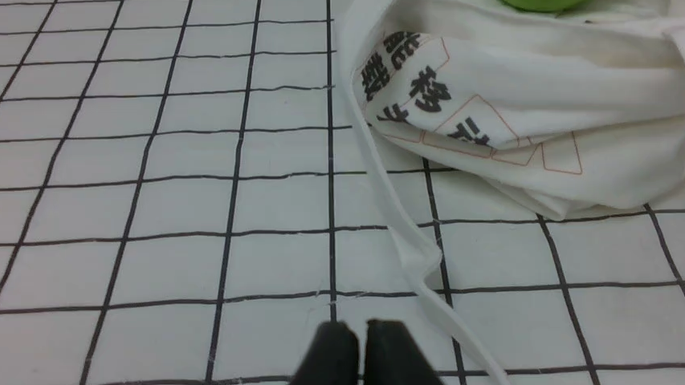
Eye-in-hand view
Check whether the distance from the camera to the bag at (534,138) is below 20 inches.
yes
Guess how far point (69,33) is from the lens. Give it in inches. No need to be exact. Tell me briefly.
Looking through the camera, point (69,33) is about 18 inches away.
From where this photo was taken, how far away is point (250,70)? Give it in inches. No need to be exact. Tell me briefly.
In this image, the depth of point (250,70) is roughly 17 inches.
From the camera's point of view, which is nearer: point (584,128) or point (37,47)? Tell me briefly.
Checking point (584,128) against point (37,47), the one with less depth is point (584,128).
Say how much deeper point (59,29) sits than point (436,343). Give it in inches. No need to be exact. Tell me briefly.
Seen from the camera, point (59,29) lies further off than point (436,343) by about 7 inches.
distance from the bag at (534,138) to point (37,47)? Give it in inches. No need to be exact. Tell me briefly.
The bag at (534,138) and point (37,47) are 12 inches apart.
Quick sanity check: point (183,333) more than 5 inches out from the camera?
yes
